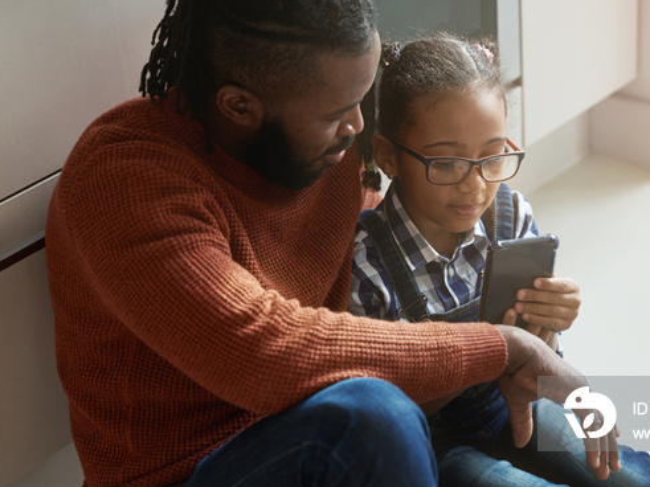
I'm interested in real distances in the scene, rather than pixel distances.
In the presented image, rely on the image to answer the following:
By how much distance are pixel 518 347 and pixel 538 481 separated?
0.17 m

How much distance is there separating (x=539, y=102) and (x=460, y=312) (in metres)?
0.72

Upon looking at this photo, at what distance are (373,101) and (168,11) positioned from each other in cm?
29

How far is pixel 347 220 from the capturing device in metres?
1.24

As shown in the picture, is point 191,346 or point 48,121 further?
point 48,121

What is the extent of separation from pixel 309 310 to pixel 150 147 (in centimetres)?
22

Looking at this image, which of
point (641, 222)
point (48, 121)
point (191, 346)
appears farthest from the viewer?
point (641, 222)

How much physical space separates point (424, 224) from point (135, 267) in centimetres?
42

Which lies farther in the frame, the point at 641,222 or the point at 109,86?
the point at 641,222

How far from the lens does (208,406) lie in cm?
112

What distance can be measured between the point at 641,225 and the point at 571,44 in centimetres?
36

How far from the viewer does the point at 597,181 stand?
215 centimetres

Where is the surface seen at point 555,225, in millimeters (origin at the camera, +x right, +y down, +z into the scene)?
(423, -33, 2032)

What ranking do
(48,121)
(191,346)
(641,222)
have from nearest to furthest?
(191,346) → (48,121) → (641,222)

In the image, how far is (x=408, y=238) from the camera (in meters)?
1.27

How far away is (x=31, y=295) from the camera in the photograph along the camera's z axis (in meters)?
1.26

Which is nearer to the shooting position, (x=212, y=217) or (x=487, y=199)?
(x=212, y=217)

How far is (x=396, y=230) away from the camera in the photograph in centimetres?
128

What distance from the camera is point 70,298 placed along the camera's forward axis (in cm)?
113

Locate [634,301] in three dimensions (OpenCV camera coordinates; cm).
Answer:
(51, 9, 181)

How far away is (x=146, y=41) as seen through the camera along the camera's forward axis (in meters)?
1.28

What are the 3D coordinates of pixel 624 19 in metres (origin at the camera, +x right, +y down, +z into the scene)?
(0.54, -0.41, 2.00)

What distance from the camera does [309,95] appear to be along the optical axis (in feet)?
3.46
